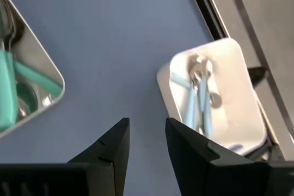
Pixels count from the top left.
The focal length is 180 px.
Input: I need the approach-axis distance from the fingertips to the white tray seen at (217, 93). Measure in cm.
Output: Approximately 26.0 cm.
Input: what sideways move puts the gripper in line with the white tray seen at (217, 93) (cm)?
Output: 16.6 cm right or so.
